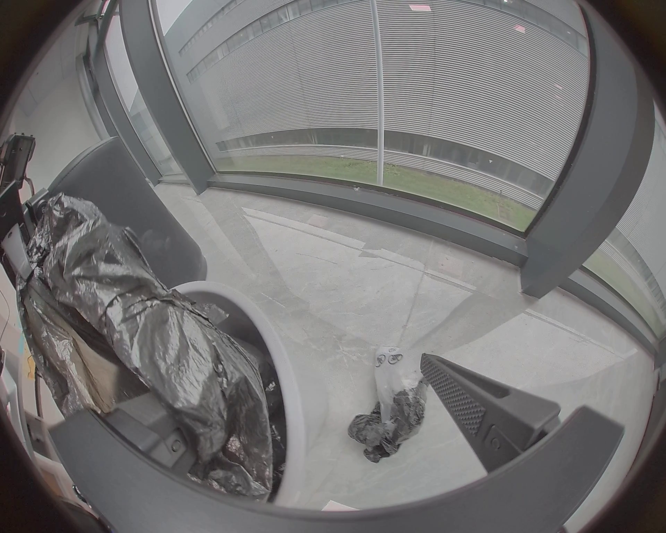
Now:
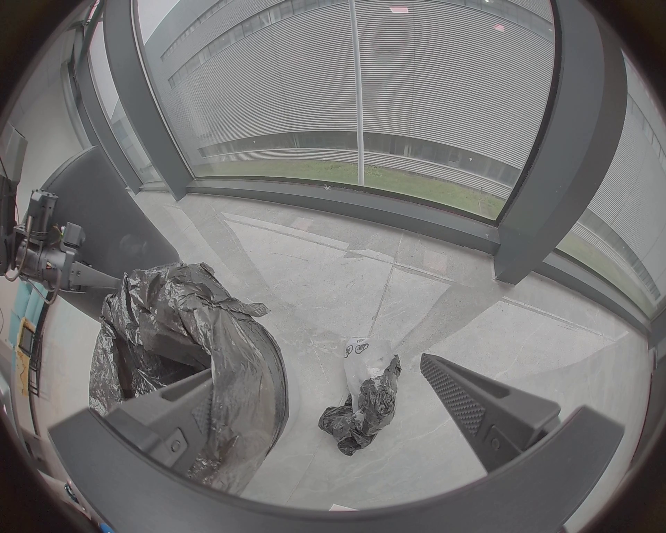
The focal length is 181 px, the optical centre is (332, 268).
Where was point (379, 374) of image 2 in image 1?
[413, 385]
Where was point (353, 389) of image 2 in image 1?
[384, 398]
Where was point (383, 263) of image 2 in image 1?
[413, 271]
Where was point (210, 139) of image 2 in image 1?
[230, 133]
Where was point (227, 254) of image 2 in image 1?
[251, 253]
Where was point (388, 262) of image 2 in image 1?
[418, 269]
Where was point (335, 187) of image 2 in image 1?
[363, 189]
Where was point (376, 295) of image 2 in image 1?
[406, 303]
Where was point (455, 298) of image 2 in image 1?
[482, 309]
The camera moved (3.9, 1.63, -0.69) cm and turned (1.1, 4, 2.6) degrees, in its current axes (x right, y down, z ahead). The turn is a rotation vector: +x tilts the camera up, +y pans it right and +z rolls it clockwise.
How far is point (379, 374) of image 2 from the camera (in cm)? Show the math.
In image 1: (413, 385)
Lens distortion: too large to triangulate
Depth ≈ 21.9 cm
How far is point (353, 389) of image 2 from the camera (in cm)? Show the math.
In image 1: (384, 398)
Lens distortion: too large to triangulate
Depth ≈ 23.4 cm
